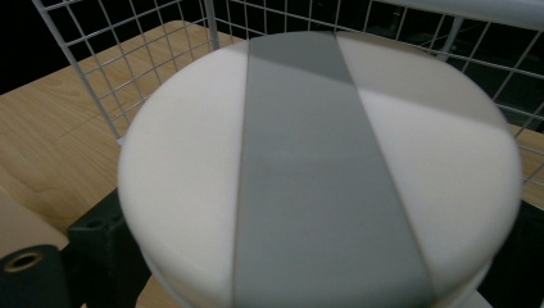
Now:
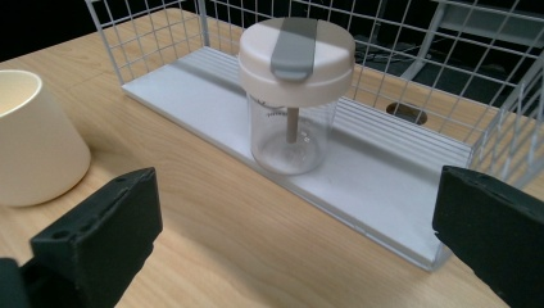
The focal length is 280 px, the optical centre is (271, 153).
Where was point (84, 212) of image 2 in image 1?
on the gripper
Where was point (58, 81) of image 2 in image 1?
[42, 130]
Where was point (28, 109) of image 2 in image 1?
out of view
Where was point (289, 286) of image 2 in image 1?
out of view
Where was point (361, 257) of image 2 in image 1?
out of view
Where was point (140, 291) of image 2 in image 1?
out of view
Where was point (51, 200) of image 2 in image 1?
out of view
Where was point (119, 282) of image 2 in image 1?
on the gripper
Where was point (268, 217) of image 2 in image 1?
out of view
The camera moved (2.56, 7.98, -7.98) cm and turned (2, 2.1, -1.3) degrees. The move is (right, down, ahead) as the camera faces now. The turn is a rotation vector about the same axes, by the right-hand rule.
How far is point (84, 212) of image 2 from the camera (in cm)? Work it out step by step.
Same point in image 1: it moves with the camera, so can't triangulate
Estimated depth ~ 5.9 cm
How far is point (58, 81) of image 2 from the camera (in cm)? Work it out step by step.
Same point in image 1: (42, 130)
Lens distortion: small
With the camera's turn undone = (42, 130) rotated by (-2, -2.1, 1.3) degrees = (25, 134)
Parallax in y = 134 - 81 = 53 px
Pixels from centre = 134 - 153 = -19 px
Depth = (focal length * move down - pixels from centre * move ahead) / parallax = (280 * 7.98 - (-19) * (-7.98)) / 53 = (2234.4 - 151.62) / 53 = 2082.78 / 53 = 39.3 cm
